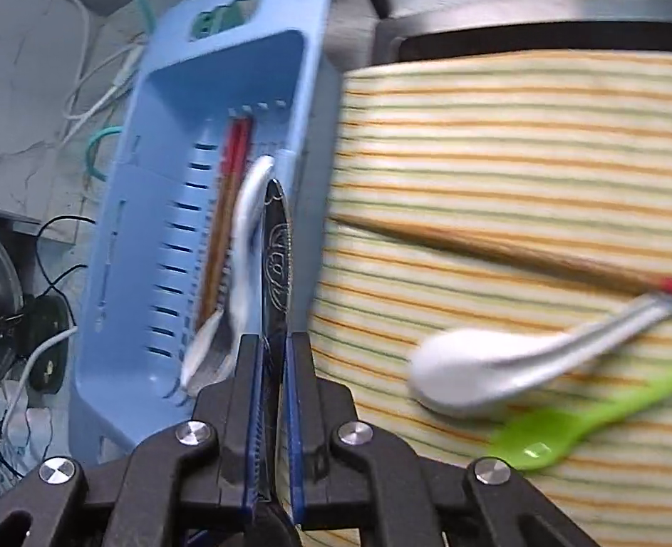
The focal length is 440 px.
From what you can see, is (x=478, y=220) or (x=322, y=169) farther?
(x=322, y=169)

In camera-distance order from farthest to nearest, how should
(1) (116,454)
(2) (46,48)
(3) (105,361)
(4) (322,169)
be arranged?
1. (2) (46,48)
2. (3) (105,361)
3. (1) (116,454)
4. (4) (322,169)

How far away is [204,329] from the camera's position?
0.976 feet

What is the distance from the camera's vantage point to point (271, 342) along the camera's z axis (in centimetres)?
11.9

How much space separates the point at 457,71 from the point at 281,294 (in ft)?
0.528

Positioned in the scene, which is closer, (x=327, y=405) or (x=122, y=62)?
(x=327, y=405)

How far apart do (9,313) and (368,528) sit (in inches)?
24.84

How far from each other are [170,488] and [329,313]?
17.2cm

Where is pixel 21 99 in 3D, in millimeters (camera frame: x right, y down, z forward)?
(-363, -199, 387)

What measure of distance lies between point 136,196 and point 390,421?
242 mm

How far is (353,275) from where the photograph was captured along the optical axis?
229 millimetres

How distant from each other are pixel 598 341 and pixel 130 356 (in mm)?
318

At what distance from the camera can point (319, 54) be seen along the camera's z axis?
205 millimetres

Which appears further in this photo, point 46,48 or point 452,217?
point 46,48

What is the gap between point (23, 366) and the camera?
0.492 metres

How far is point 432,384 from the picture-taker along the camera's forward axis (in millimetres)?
184

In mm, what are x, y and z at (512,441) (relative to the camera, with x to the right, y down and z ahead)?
(79, 74, 173)

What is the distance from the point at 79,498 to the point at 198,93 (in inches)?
12.39

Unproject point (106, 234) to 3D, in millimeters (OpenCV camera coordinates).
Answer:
(-168, -26, 292)

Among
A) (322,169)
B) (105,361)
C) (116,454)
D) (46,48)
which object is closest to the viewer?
(322,169)

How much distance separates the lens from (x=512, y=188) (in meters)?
0.192

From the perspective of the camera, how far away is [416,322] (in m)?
0.211

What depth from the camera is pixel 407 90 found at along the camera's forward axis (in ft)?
0.735
